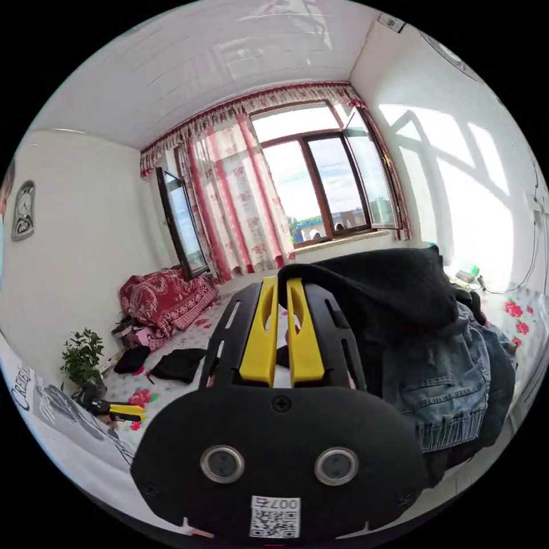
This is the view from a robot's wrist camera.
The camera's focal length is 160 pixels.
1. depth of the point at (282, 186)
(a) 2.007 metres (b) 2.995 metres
a
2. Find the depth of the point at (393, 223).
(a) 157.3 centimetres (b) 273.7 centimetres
a
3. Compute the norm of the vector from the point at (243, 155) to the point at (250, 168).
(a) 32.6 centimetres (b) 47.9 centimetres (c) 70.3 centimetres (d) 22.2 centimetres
d
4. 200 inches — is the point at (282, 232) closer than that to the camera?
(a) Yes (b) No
a
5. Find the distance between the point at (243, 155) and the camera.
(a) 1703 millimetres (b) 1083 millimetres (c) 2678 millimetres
a
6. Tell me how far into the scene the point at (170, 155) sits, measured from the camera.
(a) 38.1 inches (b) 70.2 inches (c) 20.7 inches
b
